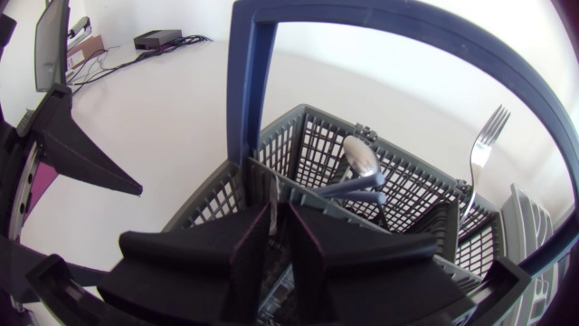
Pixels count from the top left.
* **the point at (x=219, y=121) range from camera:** 33.2 centimetres
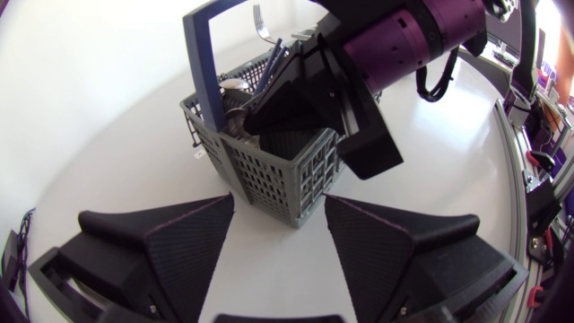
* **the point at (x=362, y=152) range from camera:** 6.6 centimetres
